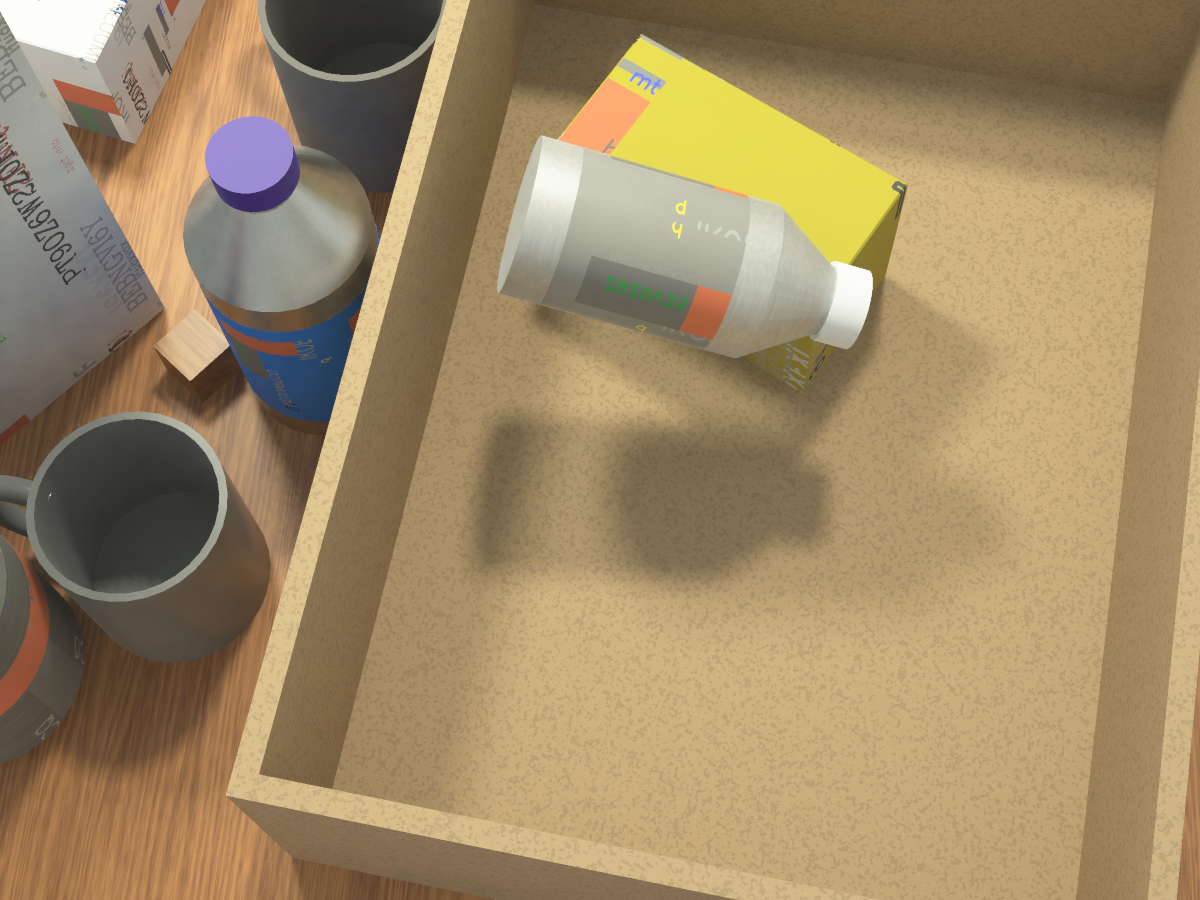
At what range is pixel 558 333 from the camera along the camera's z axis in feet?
2.59

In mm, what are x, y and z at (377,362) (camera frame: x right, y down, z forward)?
(-79, -31, 669)

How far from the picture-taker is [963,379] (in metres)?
0.78

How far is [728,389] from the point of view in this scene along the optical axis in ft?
2.56

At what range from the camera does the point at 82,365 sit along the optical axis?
2.577ft

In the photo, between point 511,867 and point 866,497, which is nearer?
point 511,867

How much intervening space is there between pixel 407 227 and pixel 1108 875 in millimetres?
335

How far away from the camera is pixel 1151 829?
0.60m

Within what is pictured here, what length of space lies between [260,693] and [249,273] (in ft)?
0.49

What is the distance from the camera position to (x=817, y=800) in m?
0.71

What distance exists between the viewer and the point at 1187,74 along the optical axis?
77.9 cm

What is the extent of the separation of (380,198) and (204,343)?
10.6 centimetres

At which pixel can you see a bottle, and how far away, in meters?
[282, 264], 0.660 meters

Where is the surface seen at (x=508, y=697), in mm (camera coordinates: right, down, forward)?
(-36, 96, 734)

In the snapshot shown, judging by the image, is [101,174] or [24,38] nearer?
[24,38]

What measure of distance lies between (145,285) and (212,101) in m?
0.11

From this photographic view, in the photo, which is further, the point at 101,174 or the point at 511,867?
the point at 101,174

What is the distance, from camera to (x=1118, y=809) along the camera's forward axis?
0.65m
